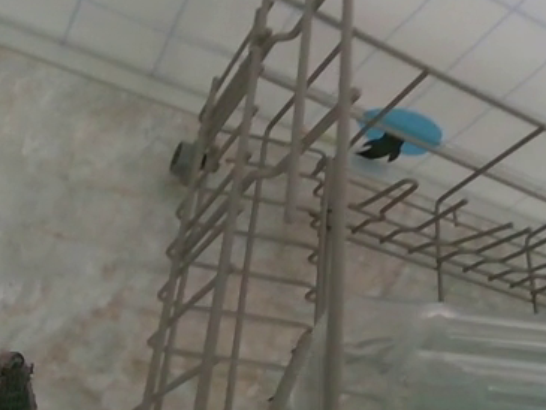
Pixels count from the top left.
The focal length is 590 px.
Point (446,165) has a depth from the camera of sixty centimetres.
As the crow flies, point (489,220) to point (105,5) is forty-three centimetres.
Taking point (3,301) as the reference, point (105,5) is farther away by nine centimetres.
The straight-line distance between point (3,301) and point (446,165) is forty-three centimetres.
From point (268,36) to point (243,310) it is twenty centimetres.
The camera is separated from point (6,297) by thirty-six centimetres.
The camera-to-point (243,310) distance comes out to forty-three centimetres.
